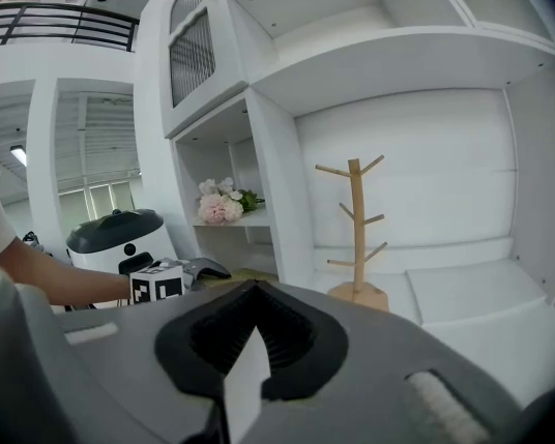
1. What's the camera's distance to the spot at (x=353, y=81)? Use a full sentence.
The camera is separated from the spot at (x=353, y=81) by 23.5 centimetres.
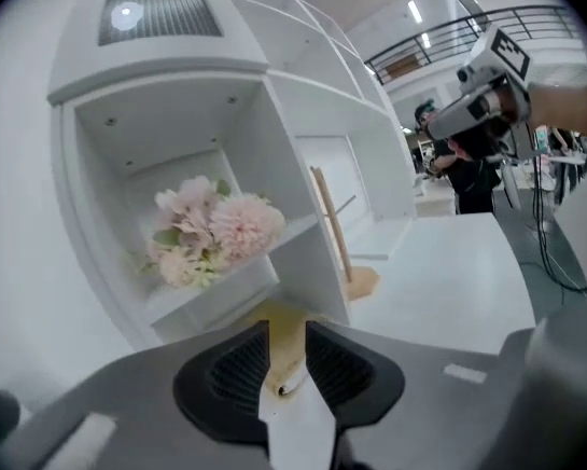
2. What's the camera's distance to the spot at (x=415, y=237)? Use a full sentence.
The camera is separated from the spot at (x=415, y=237) by 55.7 centimetres.
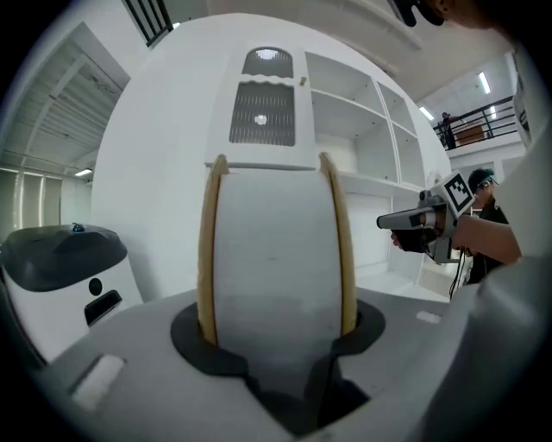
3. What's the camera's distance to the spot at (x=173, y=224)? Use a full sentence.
The camera is separated from the spot at (x=173, y=224) by 50.8 centimetres.
